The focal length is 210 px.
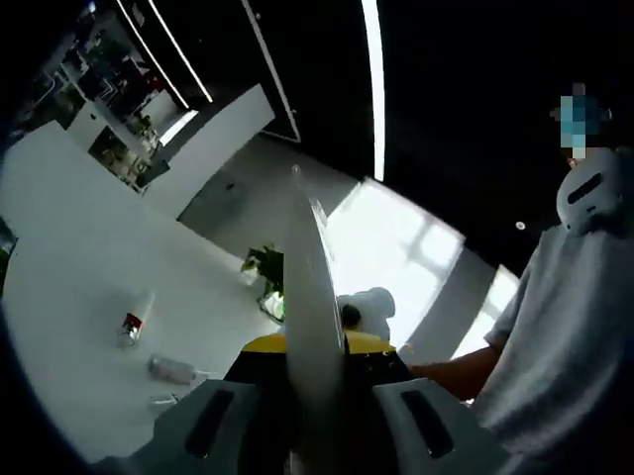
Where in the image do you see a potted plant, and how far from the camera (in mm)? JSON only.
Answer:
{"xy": [265, 267], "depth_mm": 1110}

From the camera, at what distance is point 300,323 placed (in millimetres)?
89

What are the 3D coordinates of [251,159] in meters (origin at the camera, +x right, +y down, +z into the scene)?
(-1.250, -1.390, 3.450)

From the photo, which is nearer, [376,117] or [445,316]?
[376,117]

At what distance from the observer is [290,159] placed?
10.945ft

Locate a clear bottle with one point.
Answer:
(173, 371)

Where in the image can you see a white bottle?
(136, 317)

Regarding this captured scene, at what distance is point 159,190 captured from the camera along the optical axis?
2.133 meters

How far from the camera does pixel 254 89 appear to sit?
2.342 meters

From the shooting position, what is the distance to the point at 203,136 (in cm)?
223.7

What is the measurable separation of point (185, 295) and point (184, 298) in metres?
0.021

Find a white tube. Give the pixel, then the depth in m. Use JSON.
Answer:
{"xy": [312, 297], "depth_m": 0.094}

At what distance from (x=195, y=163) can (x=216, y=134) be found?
0.497 metres

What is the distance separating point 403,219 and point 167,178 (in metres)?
3.218

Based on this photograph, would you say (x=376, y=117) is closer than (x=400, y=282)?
Yes

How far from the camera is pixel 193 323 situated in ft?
1.412

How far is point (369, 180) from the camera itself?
299.7 centimetres

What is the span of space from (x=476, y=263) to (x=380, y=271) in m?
1.371

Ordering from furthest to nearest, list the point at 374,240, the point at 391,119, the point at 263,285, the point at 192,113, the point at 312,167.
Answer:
the point at 192,113, the point at 312,167, the point at 374,240, the point at 391,119, the point at 263,285

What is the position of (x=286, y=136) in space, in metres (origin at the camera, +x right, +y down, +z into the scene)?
(-0.619, -1.843, 3.483)

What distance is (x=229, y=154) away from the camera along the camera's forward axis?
274.1 cm
